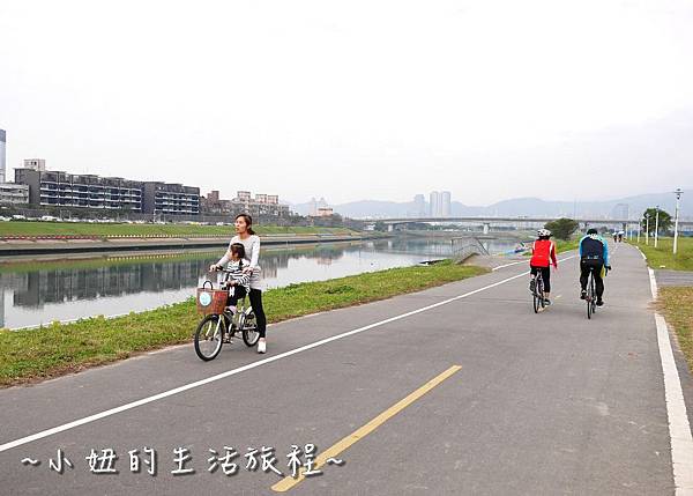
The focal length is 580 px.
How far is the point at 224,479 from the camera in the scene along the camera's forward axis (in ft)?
13.0

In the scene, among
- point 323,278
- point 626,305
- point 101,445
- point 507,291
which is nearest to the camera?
point 101,445

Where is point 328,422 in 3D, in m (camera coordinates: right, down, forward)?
(-0.16, 1.52, 5.04)

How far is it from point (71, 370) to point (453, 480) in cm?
495

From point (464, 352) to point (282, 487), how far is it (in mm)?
4661

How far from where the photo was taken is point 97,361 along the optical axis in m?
7.30

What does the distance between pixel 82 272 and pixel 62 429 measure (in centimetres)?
3757

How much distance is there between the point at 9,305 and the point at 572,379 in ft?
76.6

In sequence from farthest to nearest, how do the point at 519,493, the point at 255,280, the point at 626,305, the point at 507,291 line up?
the point at 507,291
the point at 626,305
the point at 255,280
the point at 519,493

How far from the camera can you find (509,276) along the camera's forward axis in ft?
69.1

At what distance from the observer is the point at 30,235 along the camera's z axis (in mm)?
57812

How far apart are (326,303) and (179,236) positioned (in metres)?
68.6

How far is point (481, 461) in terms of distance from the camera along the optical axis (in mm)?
4262

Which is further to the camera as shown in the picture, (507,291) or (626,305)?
(507,291)

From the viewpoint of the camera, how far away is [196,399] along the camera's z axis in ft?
18.7

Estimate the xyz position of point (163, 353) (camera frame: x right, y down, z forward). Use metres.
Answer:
(-2.50, 1.43, 7.92)

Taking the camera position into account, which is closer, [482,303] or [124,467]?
[124,467]

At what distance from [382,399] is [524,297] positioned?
9.90m

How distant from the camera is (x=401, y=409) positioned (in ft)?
17.8

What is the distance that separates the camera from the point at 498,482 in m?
3.93

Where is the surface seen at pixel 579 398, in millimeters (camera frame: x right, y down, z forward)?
(2379, 1535, 5930)

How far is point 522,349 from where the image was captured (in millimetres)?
8289

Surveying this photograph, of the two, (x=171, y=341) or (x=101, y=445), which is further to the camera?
(x=171, y=341)
